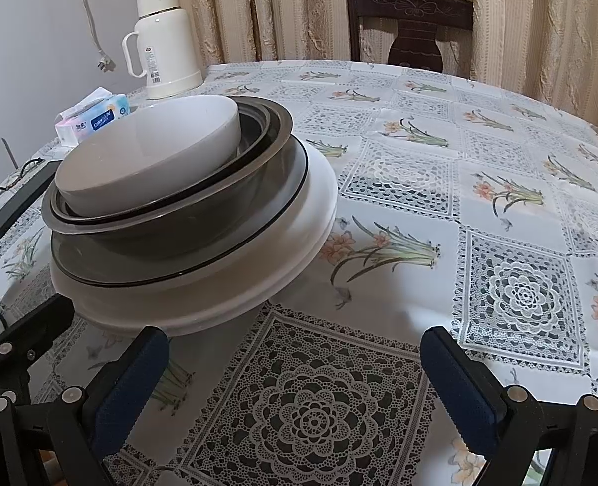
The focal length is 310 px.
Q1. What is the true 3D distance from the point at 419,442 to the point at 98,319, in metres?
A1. Close to 0.157 metres.

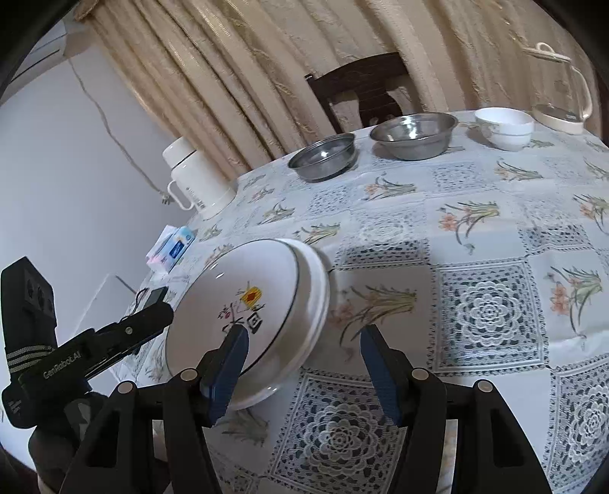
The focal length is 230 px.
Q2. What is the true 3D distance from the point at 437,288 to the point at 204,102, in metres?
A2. Close to 1.104 metres.

